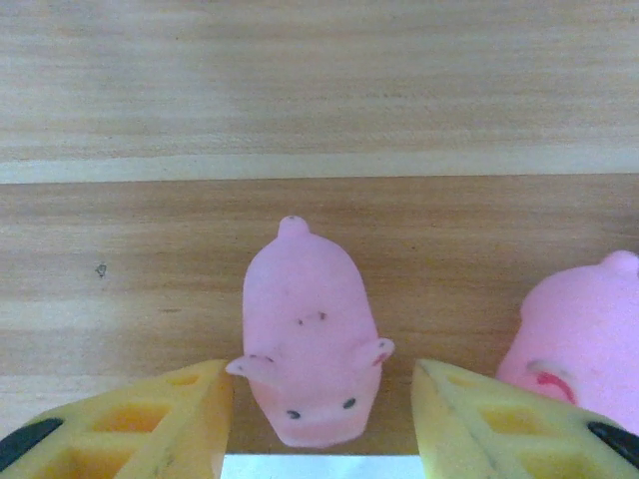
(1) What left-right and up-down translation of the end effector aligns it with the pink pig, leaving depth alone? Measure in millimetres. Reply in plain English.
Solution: In the wrist camera view, aligning the jaws with the pink pig takes a move of 3 mm left and 22 mm up.
